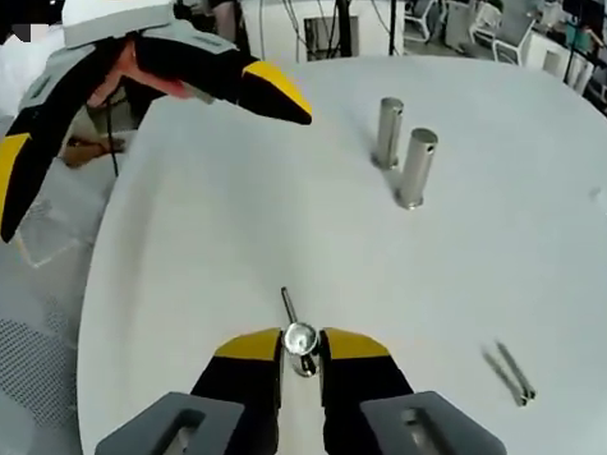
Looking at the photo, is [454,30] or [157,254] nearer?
[157,254]

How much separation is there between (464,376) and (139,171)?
0.362 m

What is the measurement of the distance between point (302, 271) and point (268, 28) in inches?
77.99

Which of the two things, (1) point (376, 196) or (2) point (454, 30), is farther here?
(2) point (454, 30)

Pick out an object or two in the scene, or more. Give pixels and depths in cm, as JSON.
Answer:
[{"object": "cotter pin", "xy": [286, 307], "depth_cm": 16.7}]

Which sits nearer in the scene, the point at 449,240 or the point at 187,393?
the point at 187,393

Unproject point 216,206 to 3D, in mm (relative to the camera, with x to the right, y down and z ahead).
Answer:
(-75, -18, 227)

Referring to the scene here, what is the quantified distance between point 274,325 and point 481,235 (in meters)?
0.172

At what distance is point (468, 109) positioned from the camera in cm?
31.4

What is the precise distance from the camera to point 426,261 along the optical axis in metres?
0.180

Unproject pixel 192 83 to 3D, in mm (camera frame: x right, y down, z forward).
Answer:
(-69, -90, 142)

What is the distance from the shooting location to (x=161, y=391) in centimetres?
13.2

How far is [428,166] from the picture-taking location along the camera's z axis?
0.579 ft

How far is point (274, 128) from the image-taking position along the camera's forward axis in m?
0.299

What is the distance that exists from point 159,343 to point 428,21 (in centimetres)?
301.3

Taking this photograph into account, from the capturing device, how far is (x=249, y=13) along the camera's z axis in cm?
150.1

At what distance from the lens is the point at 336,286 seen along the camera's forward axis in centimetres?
17.4

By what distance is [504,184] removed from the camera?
0.219 m
